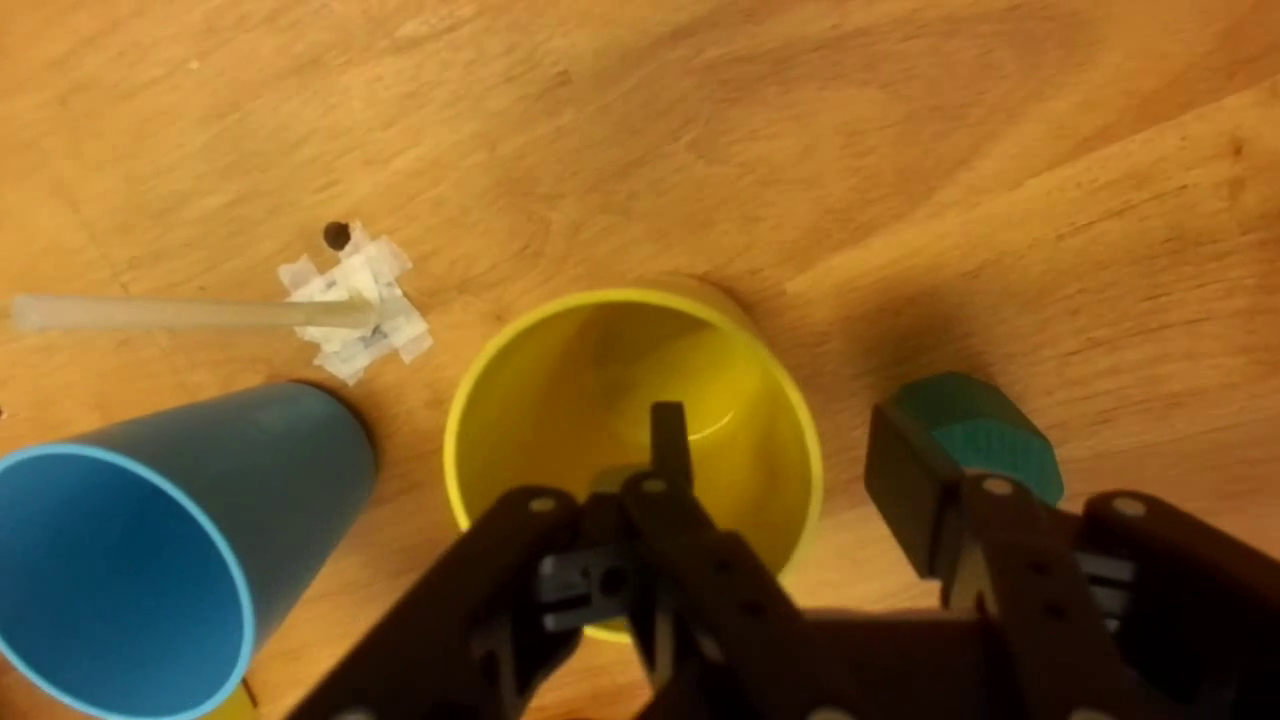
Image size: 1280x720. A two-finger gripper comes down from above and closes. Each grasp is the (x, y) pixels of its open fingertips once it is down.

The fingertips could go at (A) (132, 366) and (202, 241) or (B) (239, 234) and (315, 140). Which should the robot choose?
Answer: A

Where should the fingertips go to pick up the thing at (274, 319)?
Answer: [[141, 354], [207, 274]]

